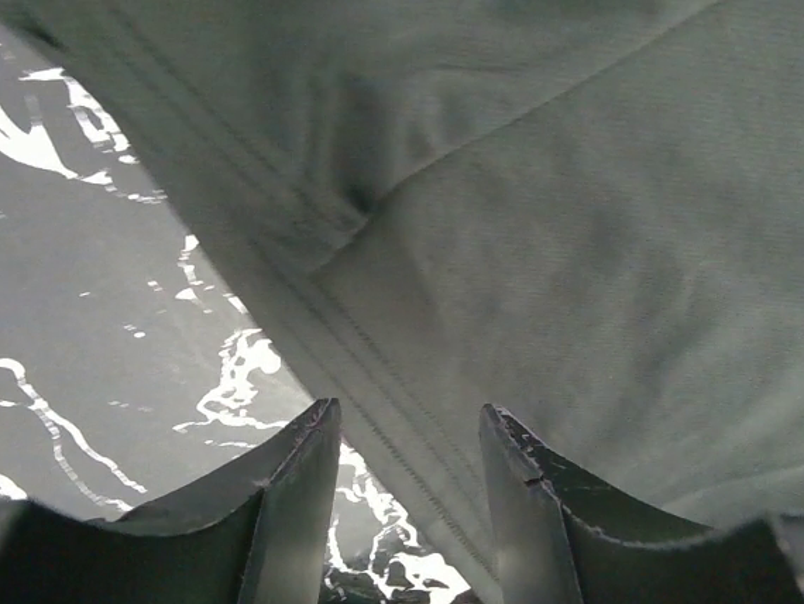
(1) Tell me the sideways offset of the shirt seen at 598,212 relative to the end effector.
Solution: Roughly 5.4 cm right for the shirt seen at 598,212.
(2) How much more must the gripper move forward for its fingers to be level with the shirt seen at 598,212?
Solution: 4.9 cm.
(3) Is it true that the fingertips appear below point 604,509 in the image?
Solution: No.
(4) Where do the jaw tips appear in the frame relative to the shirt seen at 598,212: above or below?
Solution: The jaw tips appear below the shirt seen at 598,212 in the frame.
